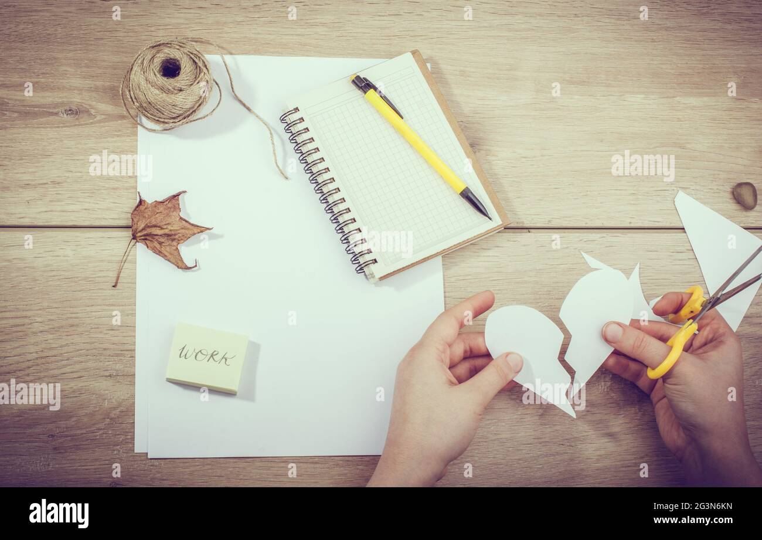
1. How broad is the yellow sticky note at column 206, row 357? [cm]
About 5.1cm.
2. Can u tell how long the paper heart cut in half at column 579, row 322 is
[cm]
About 10.9cm.
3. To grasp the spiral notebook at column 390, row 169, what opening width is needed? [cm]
About 11.3cm.
